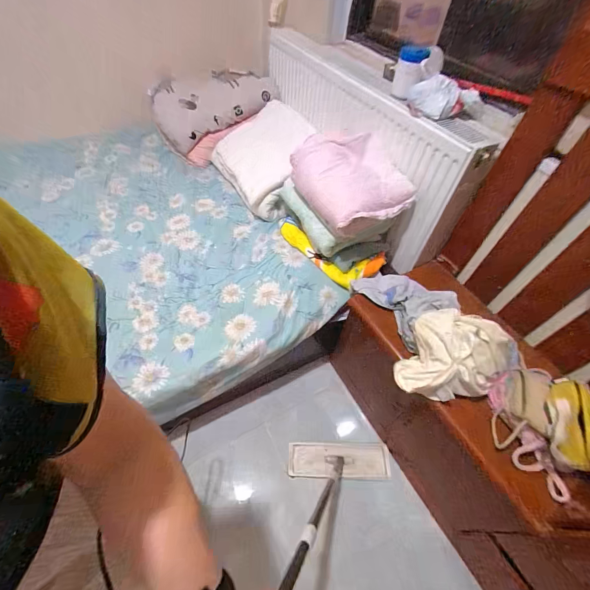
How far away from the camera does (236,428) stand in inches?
47.45

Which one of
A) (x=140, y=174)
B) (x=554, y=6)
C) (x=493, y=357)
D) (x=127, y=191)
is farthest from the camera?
(x=140, y=174)

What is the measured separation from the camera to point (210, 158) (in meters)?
1.444

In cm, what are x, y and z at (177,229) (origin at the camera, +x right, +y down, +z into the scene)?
(-46.9, -26.1, 119.2)

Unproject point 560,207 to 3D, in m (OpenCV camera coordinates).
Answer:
(0.690, -0.228, 0.776)

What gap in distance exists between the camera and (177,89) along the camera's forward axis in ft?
4.659

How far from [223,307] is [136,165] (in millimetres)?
981

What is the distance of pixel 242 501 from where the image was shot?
1.046 metres

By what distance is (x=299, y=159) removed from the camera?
3.272 feet

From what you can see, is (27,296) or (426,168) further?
(426,168)

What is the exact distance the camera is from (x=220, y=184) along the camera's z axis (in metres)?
1.375

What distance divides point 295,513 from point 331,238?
934 millimetres

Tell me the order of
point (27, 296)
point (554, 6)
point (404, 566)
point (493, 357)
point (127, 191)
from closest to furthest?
point (27, 296), point (493, 357), point (554, 6), point (404, 566), point (127, 191)

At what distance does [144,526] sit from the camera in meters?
0.288

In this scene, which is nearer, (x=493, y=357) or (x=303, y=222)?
(x=493, y=357)

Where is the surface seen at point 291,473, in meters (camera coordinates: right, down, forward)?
(-0.013, 0.665, 1.112)

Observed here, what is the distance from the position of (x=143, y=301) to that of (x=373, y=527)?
111.2 cm

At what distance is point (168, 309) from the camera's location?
1.001 m

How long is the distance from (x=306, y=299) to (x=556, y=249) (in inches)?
28.02

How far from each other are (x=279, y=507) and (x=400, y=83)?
141.4 centimetres

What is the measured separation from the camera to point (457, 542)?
3.166 feet

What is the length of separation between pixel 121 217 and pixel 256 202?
550 millimetres

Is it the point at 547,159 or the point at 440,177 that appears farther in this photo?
the point at 440,177
